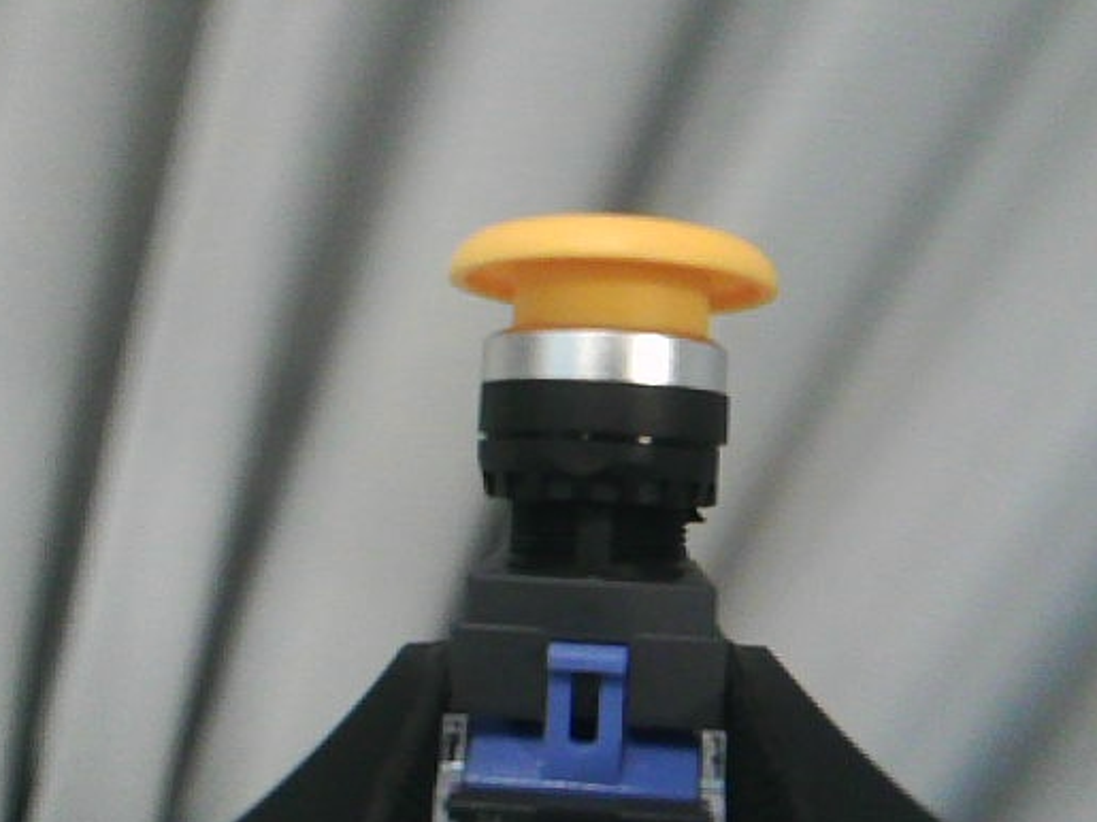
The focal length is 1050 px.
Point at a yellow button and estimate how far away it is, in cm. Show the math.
Pixel: (642, 273)
Edges: (452, 265), (775, 284)
Size in the image = sqrt((775 - 452)^2 + (284 - 265)^2) = 324 px
True size ≈ 3.6 cm
Depth = focal length * true size / size in the image = 1050 * 3.6 / 324 = 11.7 cm
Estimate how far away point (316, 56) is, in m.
0.40
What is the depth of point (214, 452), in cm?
46.9
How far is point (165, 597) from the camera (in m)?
0.50
